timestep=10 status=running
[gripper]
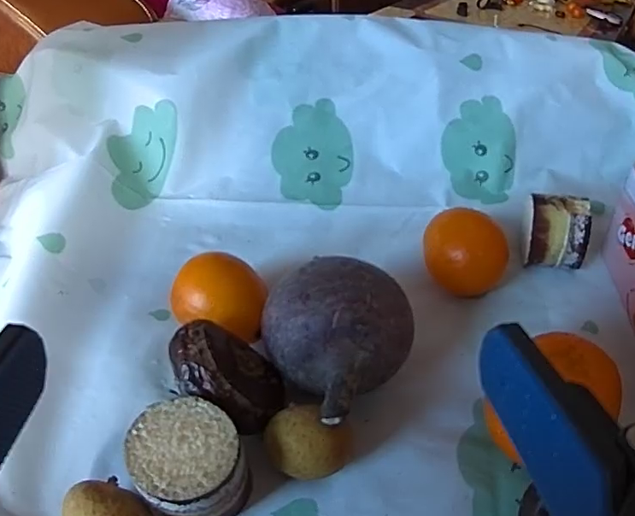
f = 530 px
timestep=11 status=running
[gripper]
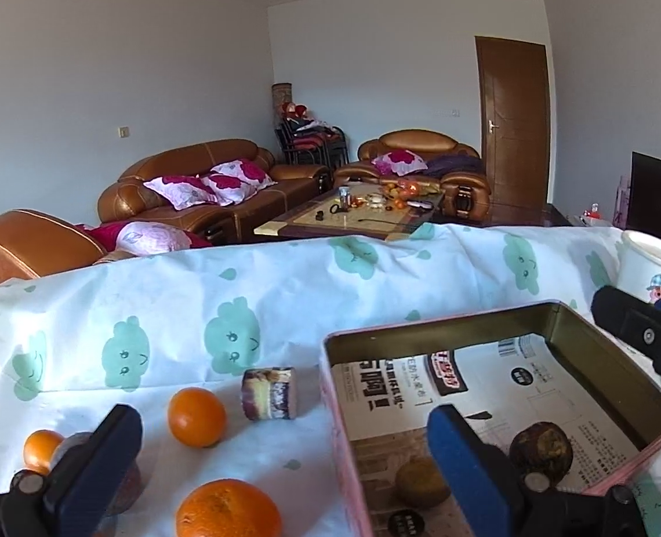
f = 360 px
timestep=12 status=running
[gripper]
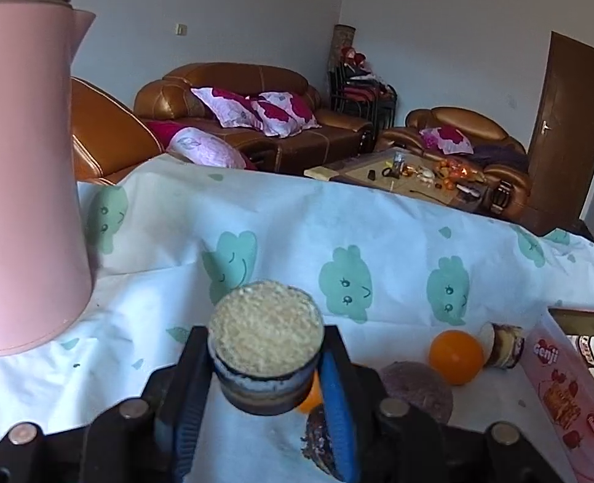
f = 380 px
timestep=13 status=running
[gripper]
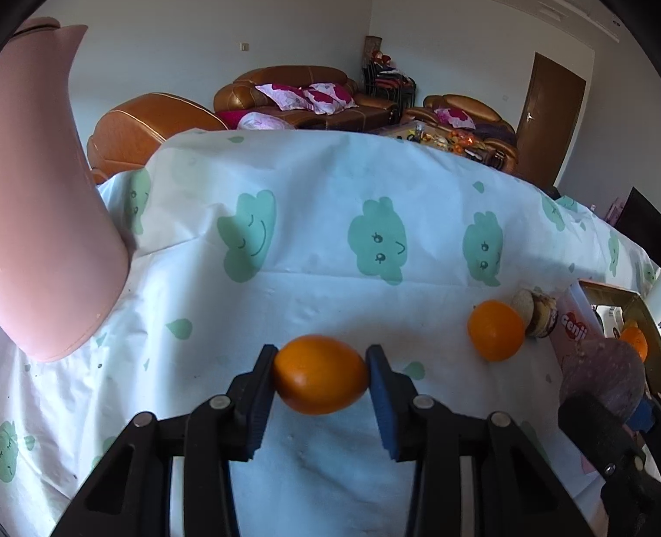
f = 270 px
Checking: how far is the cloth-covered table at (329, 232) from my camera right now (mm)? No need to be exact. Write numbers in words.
one hundred eighty-seven millimetres
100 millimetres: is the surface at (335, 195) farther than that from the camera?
yep
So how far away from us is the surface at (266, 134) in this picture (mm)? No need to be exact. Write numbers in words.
one hundred ninety-eight millimetres
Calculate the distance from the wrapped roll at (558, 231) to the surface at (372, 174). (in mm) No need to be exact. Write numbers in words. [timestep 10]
one hundred six millimetres
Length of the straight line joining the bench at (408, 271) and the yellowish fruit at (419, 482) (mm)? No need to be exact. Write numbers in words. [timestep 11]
one hundred eighty-eight millimetres
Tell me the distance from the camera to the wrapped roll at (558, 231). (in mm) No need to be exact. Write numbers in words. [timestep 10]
two hundred twelve millimetres
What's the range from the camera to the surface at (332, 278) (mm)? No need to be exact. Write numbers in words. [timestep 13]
one hundred seventy-six millimetres
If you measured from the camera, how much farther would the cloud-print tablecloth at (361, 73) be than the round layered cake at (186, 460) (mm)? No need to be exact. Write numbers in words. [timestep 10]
one hundred fifty-two millimetres
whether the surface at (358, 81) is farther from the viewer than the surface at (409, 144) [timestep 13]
yep
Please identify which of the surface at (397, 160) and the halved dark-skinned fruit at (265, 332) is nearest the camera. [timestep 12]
the halved dark-skinned fruit at (265, 332)
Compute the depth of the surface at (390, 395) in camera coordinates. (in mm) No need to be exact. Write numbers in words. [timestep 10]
one hundred eighty-five millimetres
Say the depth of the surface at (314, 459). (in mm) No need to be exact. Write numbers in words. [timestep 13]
ninety-seven millimetres
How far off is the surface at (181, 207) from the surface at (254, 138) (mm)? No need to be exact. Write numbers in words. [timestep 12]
one thousand nine hundred ninety-two millimetres
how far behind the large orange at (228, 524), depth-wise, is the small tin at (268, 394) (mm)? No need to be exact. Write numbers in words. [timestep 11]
eighty-five millimetres
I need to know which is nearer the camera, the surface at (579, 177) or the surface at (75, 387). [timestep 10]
the surface at (75, 387)
